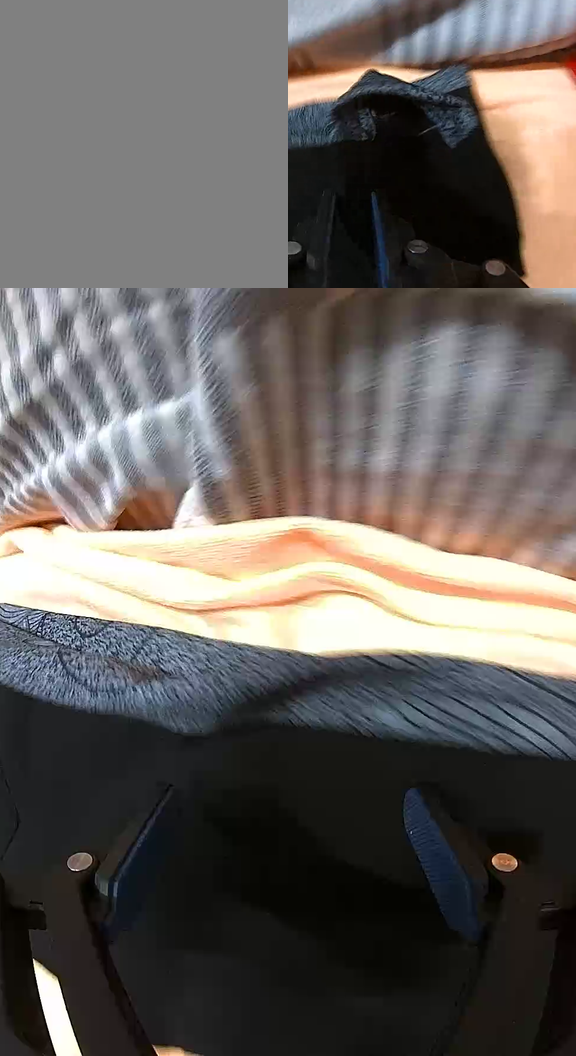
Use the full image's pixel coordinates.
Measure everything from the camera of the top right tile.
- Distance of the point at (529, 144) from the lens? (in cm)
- About 16.1 cm
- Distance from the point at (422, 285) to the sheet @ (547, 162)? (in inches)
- About 4.9 in
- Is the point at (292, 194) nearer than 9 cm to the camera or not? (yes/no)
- No
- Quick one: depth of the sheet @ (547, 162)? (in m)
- About 0.159 m
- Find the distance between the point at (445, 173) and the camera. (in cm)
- About 14.7 cm
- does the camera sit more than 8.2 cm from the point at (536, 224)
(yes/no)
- Yes
